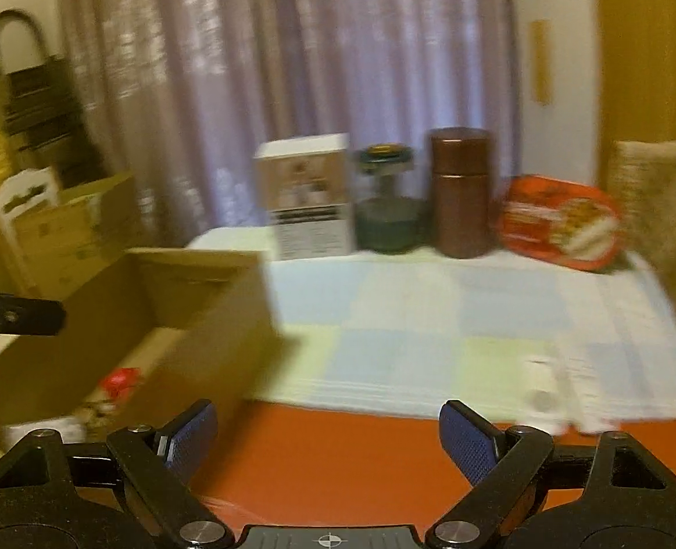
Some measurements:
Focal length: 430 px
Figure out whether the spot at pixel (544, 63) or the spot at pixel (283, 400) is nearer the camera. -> spot at pixel (283, 400)
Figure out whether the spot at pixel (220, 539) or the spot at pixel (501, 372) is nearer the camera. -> spot at pixel (220, 539)
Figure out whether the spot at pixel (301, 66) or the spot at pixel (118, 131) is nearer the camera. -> spot at pixel (301, 66)
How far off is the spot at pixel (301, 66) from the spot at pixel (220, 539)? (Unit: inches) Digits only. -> 63.0
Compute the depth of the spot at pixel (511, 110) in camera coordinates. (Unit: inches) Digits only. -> 53.2
